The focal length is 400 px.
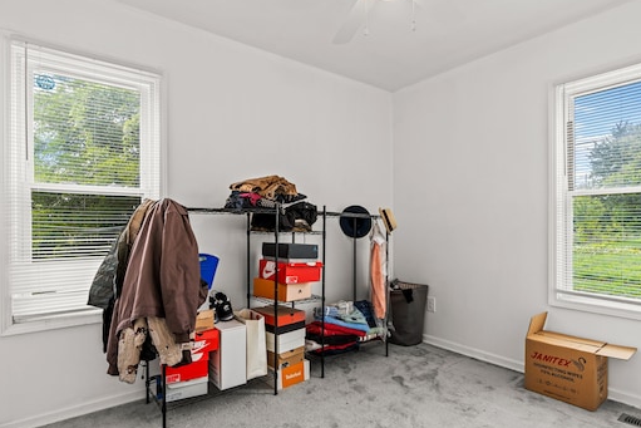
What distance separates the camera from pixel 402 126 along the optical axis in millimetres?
4178

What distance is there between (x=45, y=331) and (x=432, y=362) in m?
2.79

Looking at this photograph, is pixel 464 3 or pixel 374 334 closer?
pixel 464 3

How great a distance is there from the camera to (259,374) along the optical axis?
271cm

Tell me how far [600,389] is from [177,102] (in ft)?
11.2

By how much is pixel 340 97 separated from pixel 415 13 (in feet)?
4.12

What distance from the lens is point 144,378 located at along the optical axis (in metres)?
2.67

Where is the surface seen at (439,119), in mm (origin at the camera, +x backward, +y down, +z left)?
(-3803, -885, -1132)

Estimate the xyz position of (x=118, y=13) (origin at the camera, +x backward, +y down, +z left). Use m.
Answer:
(-2.68, -1.31, 1.31)

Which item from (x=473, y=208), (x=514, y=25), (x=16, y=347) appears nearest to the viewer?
(x=16, y=347)

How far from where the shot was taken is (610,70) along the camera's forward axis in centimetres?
269

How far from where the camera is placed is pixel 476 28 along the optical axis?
2.94 meters

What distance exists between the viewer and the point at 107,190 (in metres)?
2.63

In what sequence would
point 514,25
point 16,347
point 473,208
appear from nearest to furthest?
1. point 16,347
2. point 514,25
3. point 473,208

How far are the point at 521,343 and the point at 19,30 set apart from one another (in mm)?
3980

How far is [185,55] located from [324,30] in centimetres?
103

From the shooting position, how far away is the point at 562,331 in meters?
2.86

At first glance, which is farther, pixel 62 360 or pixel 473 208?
pixel 473 208

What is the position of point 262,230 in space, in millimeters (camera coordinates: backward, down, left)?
(-3016, 126, 432)

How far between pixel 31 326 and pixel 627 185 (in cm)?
382

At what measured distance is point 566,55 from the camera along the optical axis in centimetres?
290

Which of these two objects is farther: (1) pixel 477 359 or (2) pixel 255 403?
(1) pixel 477 359

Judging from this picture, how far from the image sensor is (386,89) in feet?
13.8
